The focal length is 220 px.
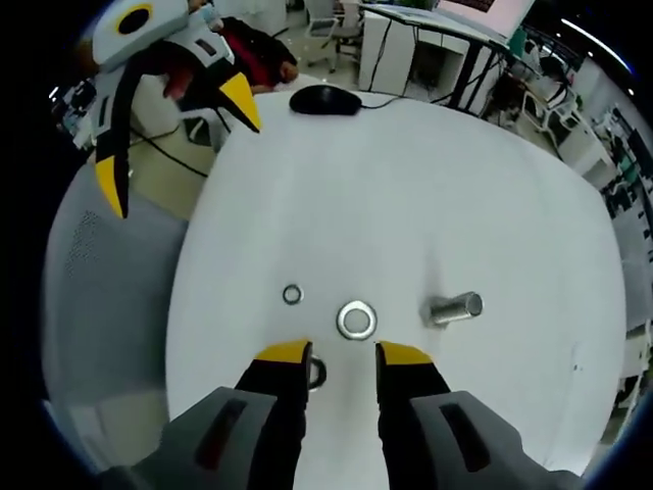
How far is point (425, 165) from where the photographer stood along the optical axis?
0.24m

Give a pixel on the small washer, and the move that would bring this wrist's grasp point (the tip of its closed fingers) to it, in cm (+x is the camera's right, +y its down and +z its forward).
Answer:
(293, 294), offset (-4.0, -2.2, 6.1)

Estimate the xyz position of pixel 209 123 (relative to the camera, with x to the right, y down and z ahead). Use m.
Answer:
(-0.424, -0.430, 0.557)

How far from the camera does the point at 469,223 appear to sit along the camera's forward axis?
8.37 inches

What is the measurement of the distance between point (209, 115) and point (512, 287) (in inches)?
34.42

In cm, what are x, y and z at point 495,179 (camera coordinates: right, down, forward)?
(23.5, -10.2, 24.0)

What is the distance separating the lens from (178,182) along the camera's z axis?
113.1 centimetres

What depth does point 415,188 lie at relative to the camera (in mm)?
227

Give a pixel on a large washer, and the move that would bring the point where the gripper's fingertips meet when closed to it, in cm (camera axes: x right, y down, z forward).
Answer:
(357,320), offset (1.6, -0.1, 5.2)

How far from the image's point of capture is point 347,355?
167mm

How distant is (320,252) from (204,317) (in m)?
0.13

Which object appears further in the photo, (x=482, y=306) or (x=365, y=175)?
(x=365, y=175)

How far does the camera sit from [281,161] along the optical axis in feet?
0.79

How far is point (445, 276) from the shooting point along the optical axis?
0.19m

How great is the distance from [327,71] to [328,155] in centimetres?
221.9

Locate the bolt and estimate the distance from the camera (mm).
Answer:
[454, 307], 131 mm

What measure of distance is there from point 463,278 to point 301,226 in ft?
0.56

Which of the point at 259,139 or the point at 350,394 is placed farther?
the point at 259,139

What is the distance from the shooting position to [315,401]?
15.2 cm
